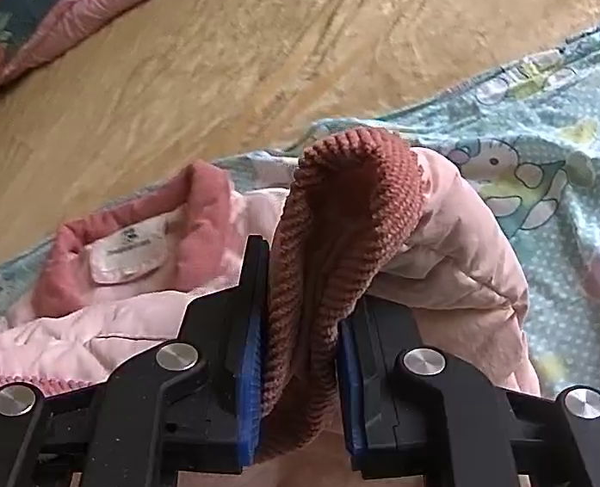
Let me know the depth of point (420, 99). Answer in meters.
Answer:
0.457
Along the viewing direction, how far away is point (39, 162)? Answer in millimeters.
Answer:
781
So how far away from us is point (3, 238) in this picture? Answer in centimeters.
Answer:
69.0
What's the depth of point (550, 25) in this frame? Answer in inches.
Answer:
16.6
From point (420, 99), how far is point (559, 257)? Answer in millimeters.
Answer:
213
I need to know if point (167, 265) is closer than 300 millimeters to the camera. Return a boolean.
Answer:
False
